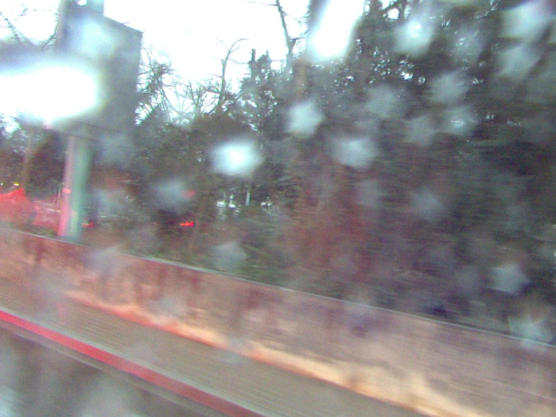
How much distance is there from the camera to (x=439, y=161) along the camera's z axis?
21.7ft

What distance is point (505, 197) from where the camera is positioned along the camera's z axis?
5580 mm

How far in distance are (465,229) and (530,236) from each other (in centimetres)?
104

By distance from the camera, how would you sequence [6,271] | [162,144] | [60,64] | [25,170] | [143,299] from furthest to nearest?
[162,144] → [25,170] → [6,271] → [60,64] → [143,299]

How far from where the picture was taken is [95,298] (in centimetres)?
734

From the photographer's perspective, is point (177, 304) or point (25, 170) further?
point (25, 170)

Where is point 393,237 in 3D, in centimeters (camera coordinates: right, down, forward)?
(147, 35, 631)

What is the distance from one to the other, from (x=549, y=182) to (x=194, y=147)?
36.2 ft

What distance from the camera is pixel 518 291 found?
5641 millimetres

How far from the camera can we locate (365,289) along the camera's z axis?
6.58m

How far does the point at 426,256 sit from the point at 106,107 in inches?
223

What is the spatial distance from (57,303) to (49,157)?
9.24 metres

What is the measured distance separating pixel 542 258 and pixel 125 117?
6.90m

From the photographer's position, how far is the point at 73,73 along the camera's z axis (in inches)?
334

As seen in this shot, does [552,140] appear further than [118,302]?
No

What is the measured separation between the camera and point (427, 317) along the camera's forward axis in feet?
19.7

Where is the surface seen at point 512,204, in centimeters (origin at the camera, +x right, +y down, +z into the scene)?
(283, -6, 584)

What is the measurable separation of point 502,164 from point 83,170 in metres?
6.59

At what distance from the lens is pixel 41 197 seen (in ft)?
59.1

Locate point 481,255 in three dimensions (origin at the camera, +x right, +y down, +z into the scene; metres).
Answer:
(2.35, 0.52, 5.60)

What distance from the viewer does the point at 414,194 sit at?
621 centimetres

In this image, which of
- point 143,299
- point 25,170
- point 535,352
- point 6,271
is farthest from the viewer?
point 25,170

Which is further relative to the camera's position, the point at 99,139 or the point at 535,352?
the point at 99,139
